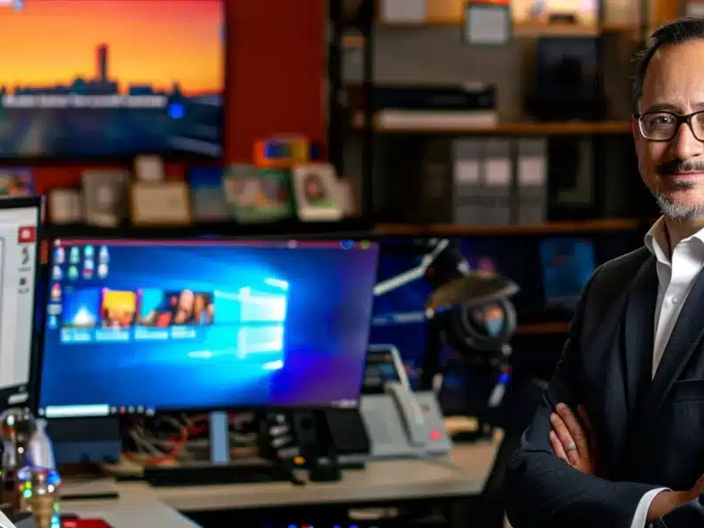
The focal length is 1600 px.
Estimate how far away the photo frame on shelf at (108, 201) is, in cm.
633.6
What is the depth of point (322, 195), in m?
6.375
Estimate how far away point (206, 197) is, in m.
6.395
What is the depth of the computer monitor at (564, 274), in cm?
678.1
